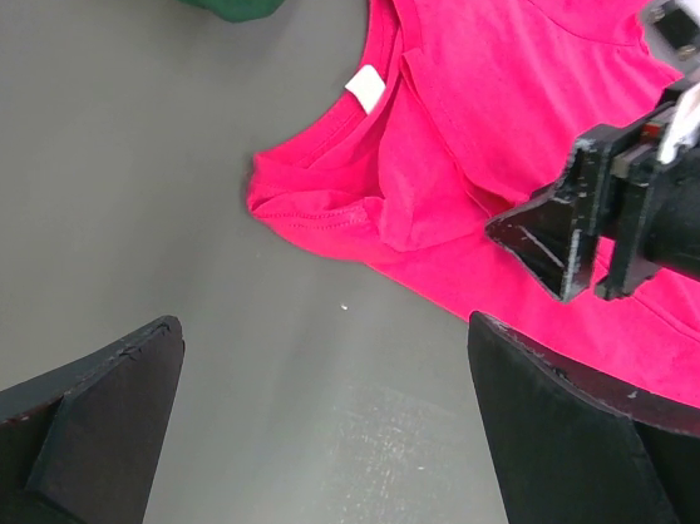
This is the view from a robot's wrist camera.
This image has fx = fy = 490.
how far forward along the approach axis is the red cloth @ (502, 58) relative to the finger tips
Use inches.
12.1
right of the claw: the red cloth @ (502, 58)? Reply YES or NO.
YES
